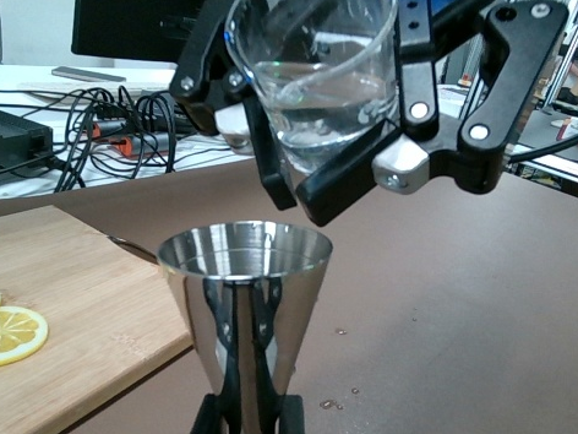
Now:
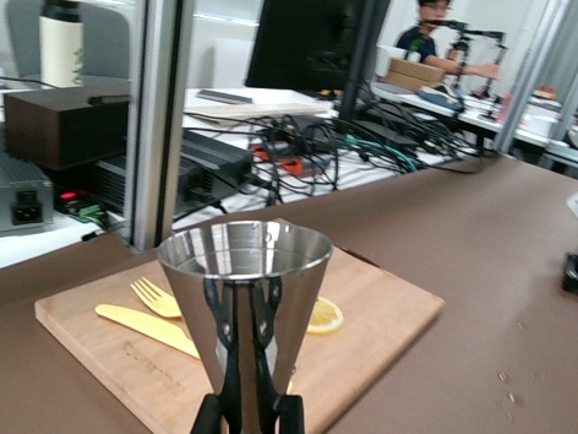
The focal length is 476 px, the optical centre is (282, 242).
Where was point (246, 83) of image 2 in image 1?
[73, 51]
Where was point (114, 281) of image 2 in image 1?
out of view
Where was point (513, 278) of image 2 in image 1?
[353, 271]
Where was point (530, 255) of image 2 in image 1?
[387, 242]
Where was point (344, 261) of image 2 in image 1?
[109, 257]
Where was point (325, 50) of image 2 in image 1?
[182, 16]
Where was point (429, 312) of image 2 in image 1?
hidden
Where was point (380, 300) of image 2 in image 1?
[129, 309]
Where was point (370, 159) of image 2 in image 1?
hidden
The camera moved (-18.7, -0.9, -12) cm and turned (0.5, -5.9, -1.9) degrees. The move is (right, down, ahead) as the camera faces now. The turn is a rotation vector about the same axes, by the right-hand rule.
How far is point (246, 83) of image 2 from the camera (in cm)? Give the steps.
Match in image 1: (73, 51)
Lens distortion: small
With the camera's turn undone = (73, 51) rotated by (-0.5, 5.9, 1.9) degrees = (136, 57)
Shift in x = 136 - 246 = -110 px
Pixels from centre = 136 - 282 = -146 px
Depth = (focal length * move right - pixels from centre * move ahead) / shift = (476 * (-18.7) - (-146) * (-12)) / (-110) = (-8901.2 - 1752) / (-110) = -10653.2 / (-110) = 96.8 cm
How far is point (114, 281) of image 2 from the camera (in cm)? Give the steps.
Match in image 1: out of view, so can't triangulate
Depth ~ 43.6 cm
